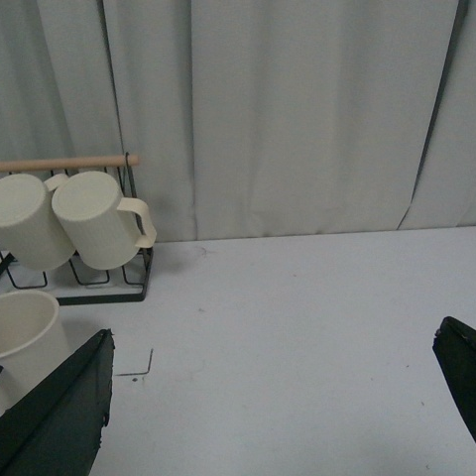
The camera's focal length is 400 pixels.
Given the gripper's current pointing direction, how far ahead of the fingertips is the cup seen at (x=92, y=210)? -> 30.5 cm forward.
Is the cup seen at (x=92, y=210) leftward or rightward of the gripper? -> Left, judging by the image.
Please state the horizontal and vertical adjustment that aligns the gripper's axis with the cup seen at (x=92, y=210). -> It's 15.2 cm left and 11.1 cm down.
